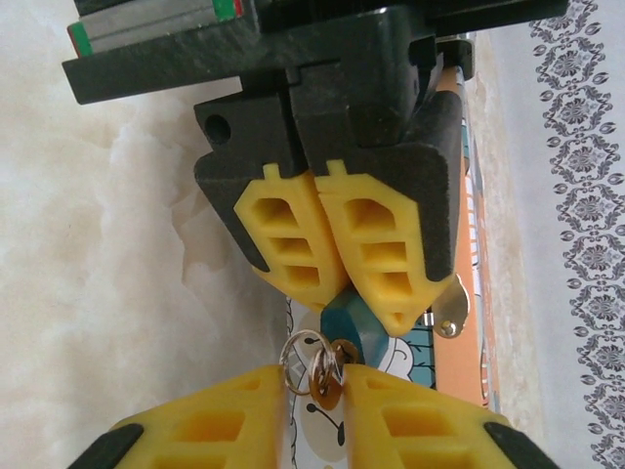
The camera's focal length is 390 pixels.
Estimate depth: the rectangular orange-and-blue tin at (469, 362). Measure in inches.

4.8in

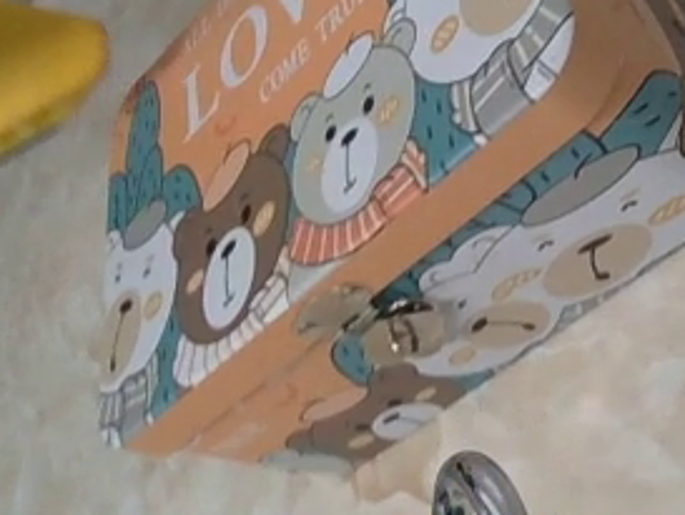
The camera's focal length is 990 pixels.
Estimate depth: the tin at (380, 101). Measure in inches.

8.6in

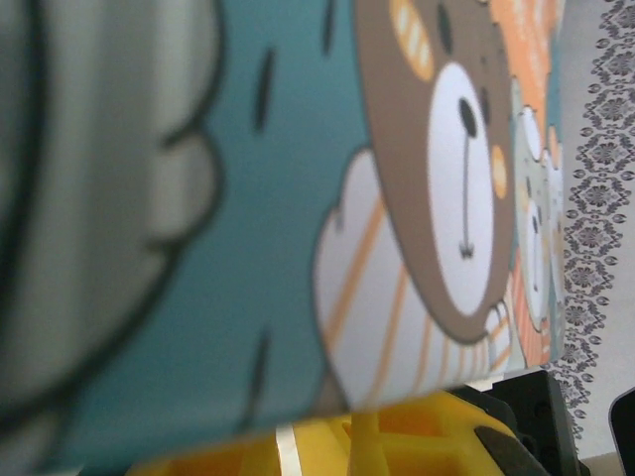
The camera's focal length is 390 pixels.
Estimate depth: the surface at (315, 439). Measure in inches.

4.4in

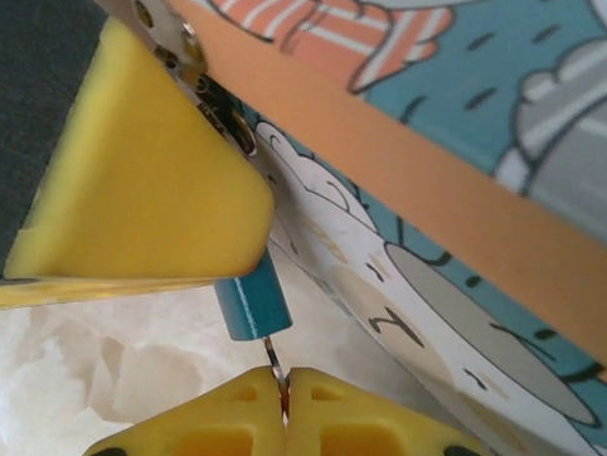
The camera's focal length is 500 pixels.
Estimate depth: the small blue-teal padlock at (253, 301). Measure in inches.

3.5in

